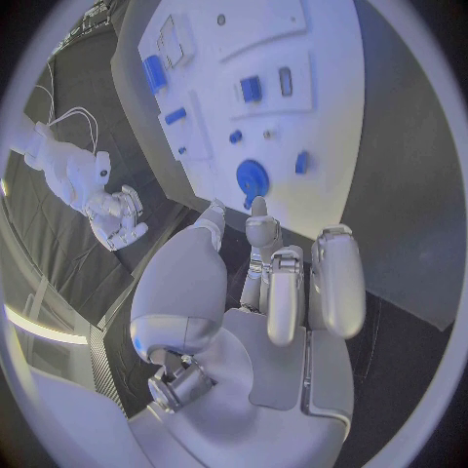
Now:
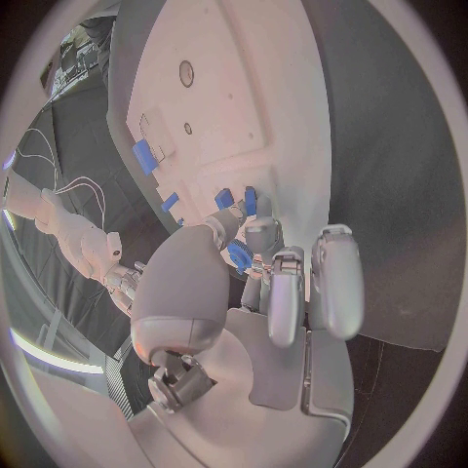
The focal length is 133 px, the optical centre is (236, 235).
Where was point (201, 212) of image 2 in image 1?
[210, 130]
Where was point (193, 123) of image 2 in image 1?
[228, 14]
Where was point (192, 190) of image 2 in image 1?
[205, 101]
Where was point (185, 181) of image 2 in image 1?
[198, 91]
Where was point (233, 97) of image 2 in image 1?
out of view
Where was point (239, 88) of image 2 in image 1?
out of view
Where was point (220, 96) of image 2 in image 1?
out of view
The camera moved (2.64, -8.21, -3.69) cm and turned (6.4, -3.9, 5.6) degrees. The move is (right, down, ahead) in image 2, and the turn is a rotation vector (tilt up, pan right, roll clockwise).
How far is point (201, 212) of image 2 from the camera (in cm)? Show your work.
Match in image 1: (210, 130)
Lens distortion: too large to triangulate
Depth ≈ 26.0 cm
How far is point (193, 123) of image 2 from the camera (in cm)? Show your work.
Match in image 1: (228, 14)
Lens distortion: too large to triangulate
Depth ≈ 12.4 cm
